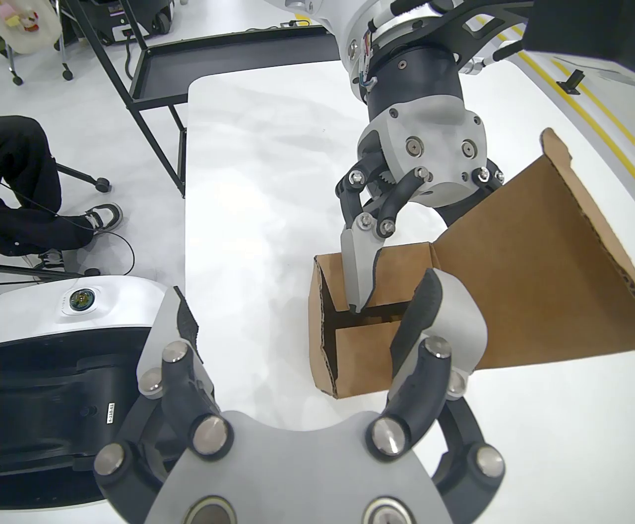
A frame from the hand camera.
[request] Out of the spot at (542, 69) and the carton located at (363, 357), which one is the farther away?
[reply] The more distant is the spot at (542, 69).
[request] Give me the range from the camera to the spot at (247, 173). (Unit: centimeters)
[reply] It's about 28.8 centimetres away.
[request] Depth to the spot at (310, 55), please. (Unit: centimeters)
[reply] 79.8 centimetres or so.
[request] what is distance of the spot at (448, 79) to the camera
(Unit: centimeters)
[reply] It's 12.9 centimetres away.
